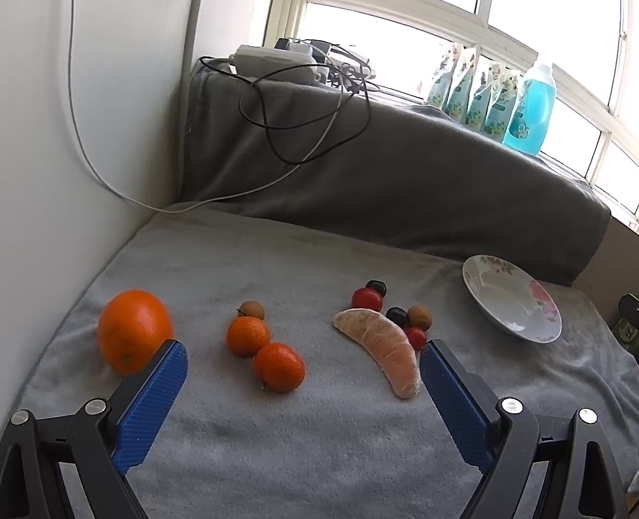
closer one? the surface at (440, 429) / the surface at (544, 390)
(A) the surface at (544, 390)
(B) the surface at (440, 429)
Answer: B
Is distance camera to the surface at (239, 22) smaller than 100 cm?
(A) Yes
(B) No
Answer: A
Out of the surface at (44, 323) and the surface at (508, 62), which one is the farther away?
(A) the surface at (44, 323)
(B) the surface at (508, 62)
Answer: B
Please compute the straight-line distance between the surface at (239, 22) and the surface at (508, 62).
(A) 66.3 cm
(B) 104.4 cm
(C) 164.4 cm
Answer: B
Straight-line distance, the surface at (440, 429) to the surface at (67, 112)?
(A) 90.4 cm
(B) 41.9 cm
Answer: B
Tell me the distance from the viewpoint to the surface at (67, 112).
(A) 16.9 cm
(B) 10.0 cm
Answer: A
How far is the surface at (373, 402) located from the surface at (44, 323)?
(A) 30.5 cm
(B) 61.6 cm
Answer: A
